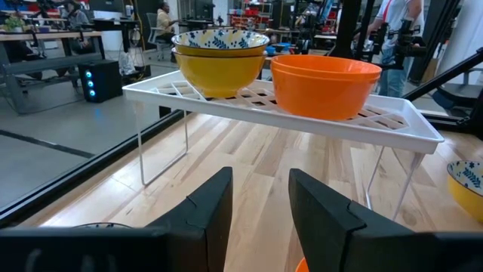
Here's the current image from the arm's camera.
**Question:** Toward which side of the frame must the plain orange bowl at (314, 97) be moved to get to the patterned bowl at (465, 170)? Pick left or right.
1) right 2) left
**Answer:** 1

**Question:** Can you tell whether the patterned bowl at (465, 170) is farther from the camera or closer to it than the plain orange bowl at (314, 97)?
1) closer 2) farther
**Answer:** 2

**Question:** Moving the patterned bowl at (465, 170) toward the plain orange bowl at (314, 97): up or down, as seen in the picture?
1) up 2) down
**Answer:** 1

